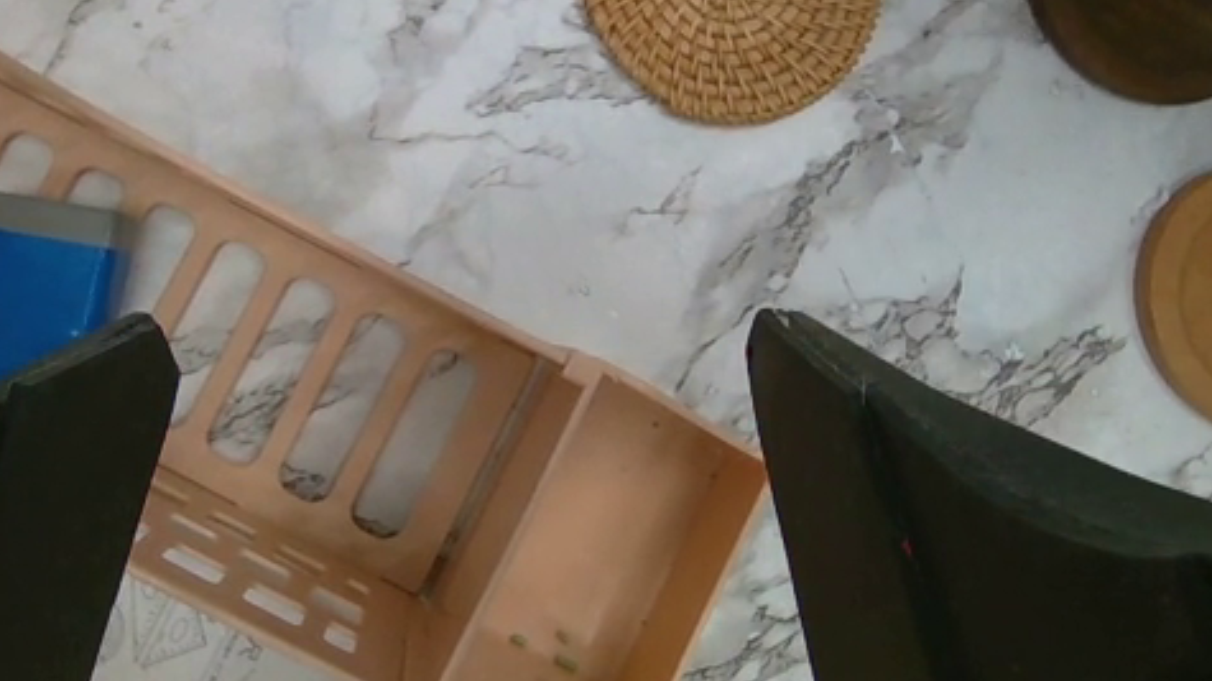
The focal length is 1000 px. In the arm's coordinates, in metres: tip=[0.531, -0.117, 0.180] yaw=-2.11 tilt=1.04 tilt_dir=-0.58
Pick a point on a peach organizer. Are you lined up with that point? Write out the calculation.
Peach organizer: pixel (511, 628)
Spot straight below the gripper: (445, 356)
Gap right in the picture ≈ 0.020 m
Gap up in the picture ≈ -0.079 m
Picture right, in the arm's axes = (cos(yaw), sin(yaw)) = (cos(-2.11), sin(-2.11)) = (-0.513, -0.858)
Picture up, in the arm's axes = (-sin(yaw), cos(yaw)) = (0.858, -0.513)
Move = gap right × picture right + gap up × picture up = 0.020 × (-0.513, -0.858) + (-0.079) × (0.858, -0.513) = (-0.078, 0.023) m
New position = tip + move = (0.531, -0.117) + (-0.078, 0.023) = (0.453, -0.094) m
Length of the move = √((-0.078)² + 0.023²) = 0.081 m
Lined up (within 0.02 m)? 0.081 ≥ 0.02, so no
